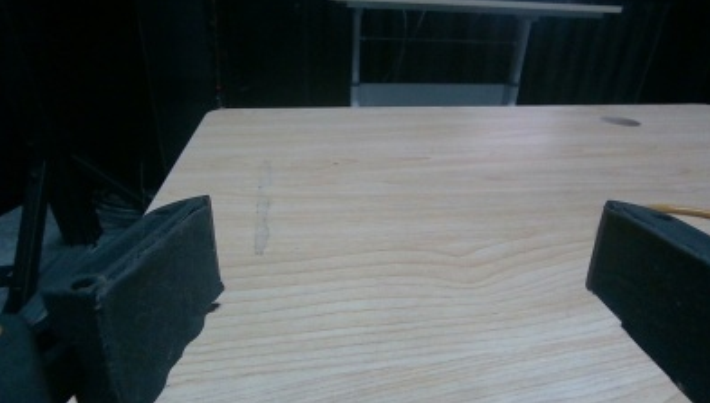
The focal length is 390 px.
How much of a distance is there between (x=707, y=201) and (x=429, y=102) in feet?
5.296

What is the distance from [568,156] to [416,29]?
1547mm

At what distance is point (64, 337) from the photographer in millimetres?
57

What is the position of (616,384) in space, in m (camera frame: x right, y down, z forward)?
(0.110, 0.077, 0.160)

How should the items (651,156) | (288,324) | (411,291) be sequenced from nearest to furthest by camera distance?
(288,324) → (411,291) → (651,156)

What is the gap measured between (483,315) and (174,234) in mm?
164

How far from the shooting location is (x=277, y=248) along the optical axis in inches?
9.62

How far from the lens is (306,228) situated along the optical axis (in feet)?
0.874

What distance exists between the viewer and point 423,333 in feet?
0.604

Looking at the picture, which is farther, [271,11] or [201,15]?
[271,11]

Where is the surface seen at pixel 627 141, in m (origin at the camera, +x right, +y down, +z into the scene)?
(0.322, -0.070, 0.450)

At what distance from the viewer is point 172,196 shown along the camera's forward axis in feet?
0.994

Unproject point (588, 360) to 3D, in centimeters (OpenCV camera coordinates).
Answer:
(10.4, 7.1, 17.1)

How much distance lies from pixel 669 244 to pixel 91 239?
1.506m

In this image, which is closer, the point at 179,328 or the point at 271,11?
the point at 179,328

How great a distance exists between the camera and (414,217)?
280mm

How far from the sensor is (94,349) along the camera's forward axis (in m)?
0.057

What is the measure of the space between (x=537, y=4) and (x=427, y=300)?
132.3cm

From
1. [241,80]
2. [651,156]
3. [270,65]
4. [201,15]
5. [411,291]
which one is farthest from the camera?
[241,80]

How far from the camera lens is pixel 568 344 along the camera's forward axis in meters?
0.179

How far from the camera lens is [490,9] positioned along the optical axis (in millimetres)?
1285

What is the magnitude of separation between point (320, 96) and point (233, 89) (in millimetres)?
510

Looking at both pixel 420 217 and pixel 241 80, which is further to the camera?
pixel 241 80
